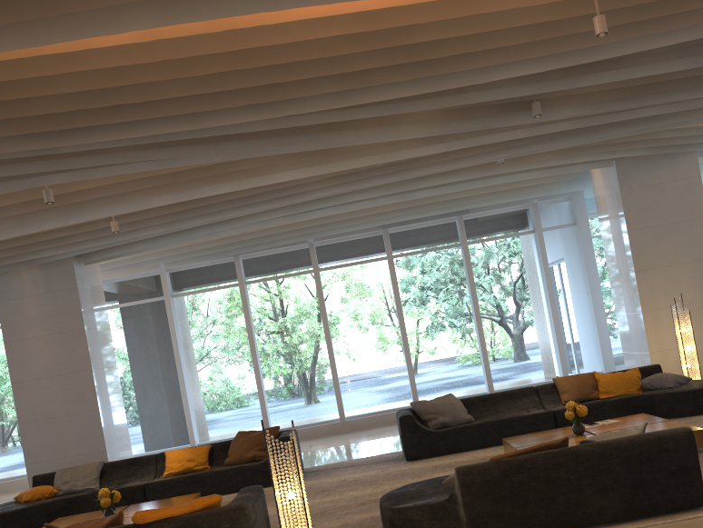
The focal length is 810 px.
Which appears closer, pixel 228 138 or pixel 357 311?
pixel 228 138

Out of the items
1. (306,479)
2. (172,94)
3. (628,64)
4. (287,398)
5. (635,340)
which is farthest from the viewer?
(287,398)

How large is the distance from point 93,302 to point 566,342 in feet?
27.3

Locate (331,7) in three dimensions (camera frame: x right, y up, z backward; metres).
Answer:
(-0.15, 1.83, -5.99)

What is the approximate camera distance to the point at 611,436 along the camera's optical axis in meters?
5.74

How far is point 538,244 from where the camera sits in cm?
1479

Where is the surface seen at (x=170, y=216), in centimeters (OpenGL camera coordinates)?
(-240, 62, -1080)

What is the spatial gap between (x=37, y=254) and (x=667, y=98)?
326 inches

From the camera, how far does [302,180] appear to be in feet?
33.8

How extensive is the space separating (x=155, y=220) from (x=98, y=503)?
13.8ft

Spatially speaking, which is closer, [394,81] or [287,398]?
[394,81]

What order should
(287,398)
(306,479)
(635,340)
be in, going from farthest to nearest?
(287,398) → (635,340) → (306,479)

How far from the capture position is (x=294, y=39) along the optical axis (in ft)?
20.1

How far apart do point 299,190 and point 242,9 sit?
5.74 m

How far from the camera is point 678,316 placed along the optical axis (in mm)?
11004

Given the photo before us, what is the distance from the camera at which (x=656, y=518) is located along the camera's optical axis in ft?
17.7

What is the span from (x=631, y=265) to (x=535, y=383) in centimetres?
330

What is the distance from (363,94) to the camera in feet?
22.3

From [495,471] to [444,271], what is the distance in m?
9.57

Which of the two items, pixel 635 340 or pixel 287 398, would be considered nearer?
pixel 635 340

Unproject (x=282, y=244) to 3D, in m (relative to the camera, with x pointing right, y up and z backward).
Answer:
(-1.23, 0.33, -14.38)

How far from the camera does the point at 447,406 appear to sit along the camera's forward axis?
10210 millimetres

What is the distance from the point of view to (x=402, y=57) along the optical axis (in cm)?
649
